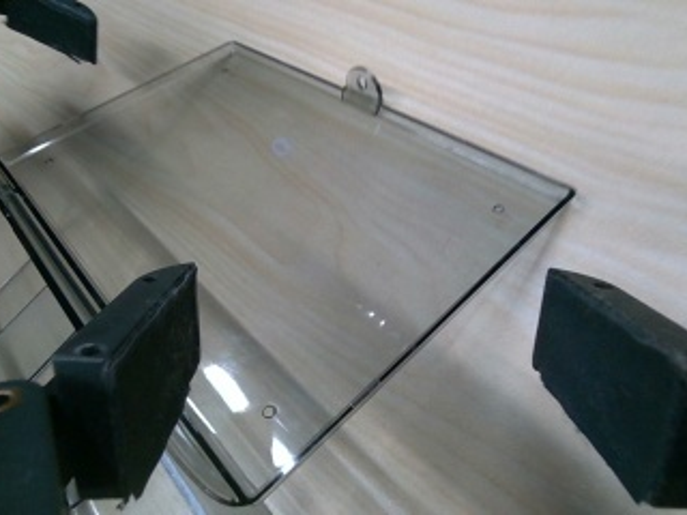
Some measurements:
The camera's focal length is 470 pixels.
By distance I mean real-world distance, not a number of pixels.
Checking: how far is the spot at pixel x=398, y=320 from the spot at pixel x=621, y=76? Roughly is fine. Don't use digits.
Answer:
Eleven centimetres
What distance is the spot at pixel x=398, y=320 from the camera at? Roughly is fine. Don't use digits.
Answer:
Fifteen centimetres
What is the depth value of the spot at pixel x=123, y=168? Roughly is fine. Don't use digits.
Answer:
Twenty-two centimetres
